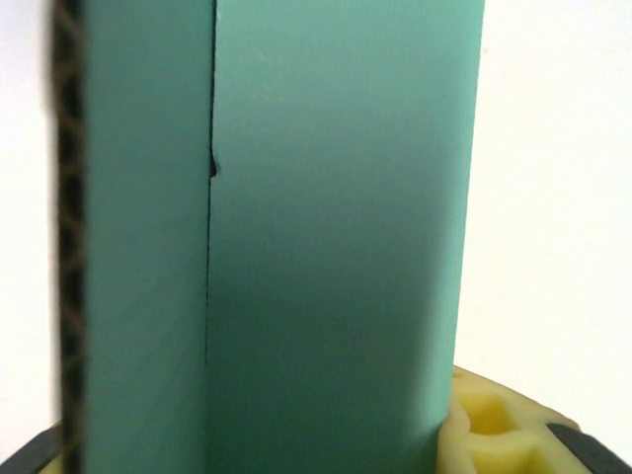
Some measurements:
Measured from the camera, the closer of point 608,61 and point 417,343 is point 417,343.
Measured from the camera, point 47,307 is 0.309 m away.
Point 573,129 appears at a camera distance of 0.177 m.
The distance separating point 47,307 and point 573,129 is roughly 0.374 m.
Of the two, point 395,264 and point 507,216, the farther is point 507,216.
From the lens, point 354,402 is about 0.062 m away.
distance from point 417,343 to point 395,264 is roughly 0.013 m
